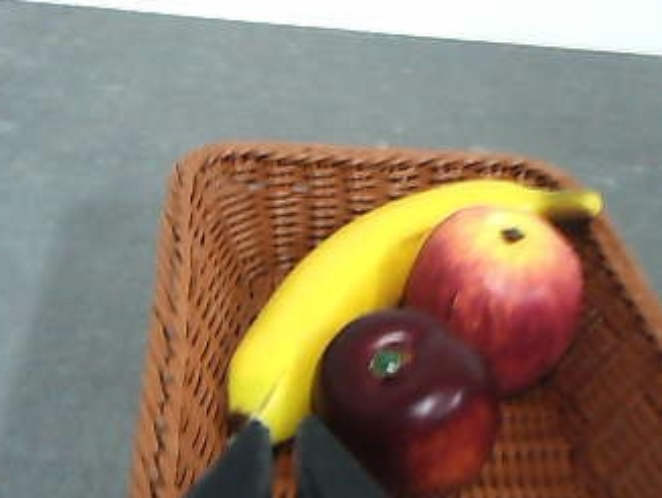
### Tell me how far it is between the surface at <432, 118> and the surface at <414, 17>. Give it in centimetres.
Approx. 15.8 centimetres.

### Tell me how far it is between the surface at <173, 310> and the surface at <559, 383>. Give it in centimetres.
Approx. 16.6 centimetres.

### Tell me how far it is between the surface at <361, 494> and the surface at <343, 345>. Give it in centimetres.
Approx. 22.1 centimetres.

